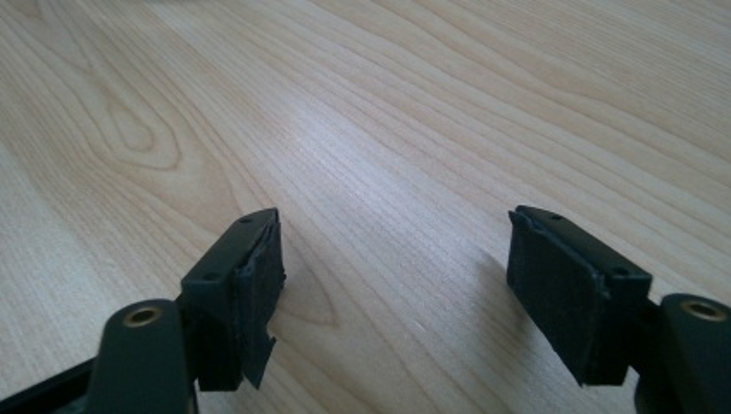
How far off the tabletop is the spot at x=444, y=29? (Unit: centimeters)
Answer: The spot at x=444, y=29 is 0.0 cm above the tabletop.
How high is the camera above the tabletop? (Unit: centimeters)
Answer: The camera is 10.3 cm above the tabletop.
